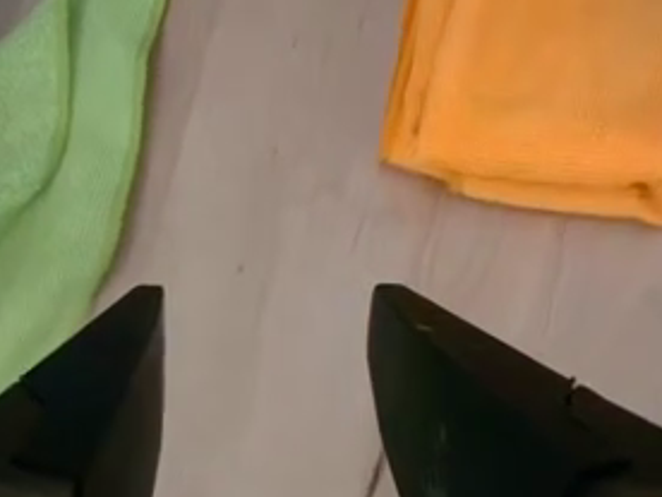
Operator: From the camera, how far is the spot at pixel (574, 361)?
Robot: 27 centimeters from the camera.
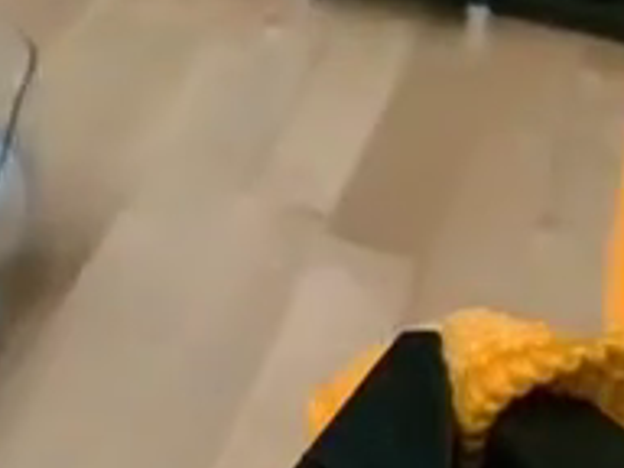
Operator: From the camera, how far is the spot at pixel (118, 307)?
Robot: 46 centimeters from the camera.
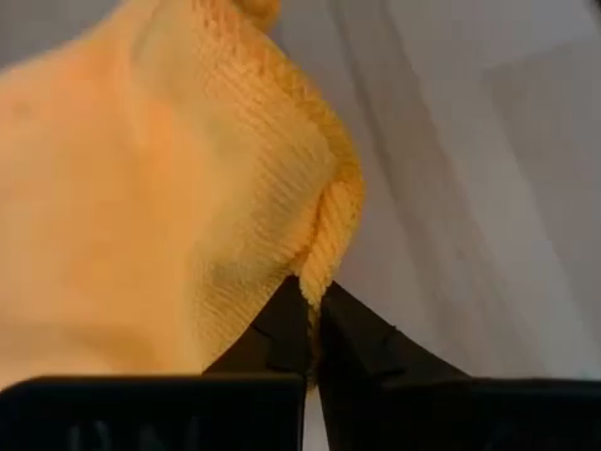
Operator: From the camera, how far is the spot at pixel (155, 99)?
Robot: 17 centimeters from the camera.
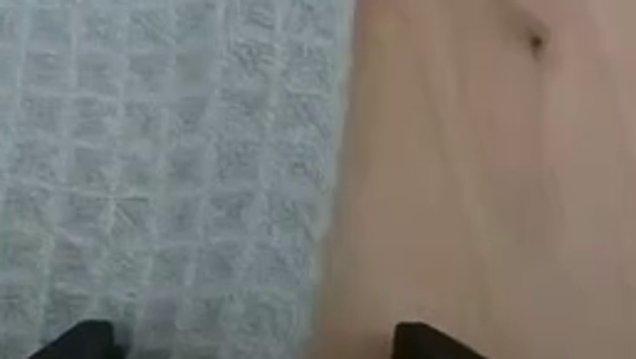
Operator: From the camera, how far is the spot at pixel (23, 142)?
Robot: 11 centimeters from the camera.
